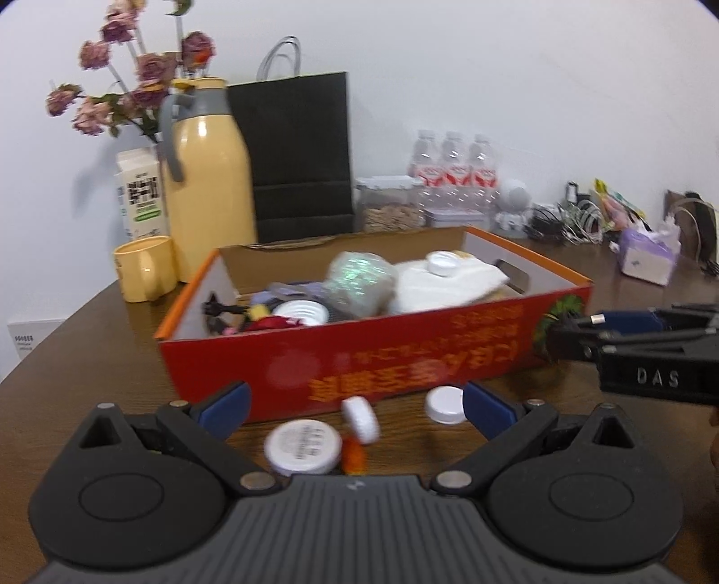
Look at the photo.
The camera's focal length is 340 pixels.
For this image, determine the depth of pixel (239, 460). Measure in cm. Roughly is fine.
7

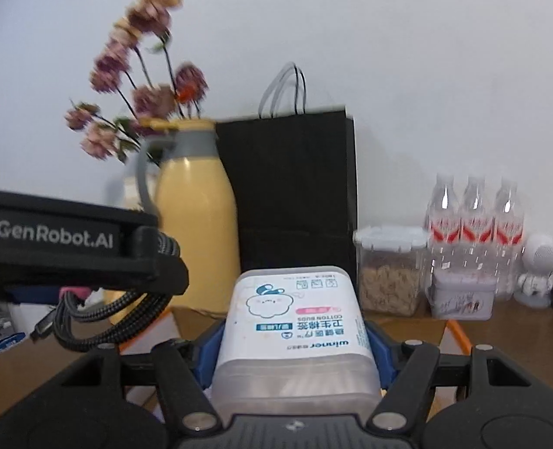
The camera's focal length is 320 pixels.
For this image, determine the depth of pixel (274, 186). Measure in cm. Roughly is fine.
55

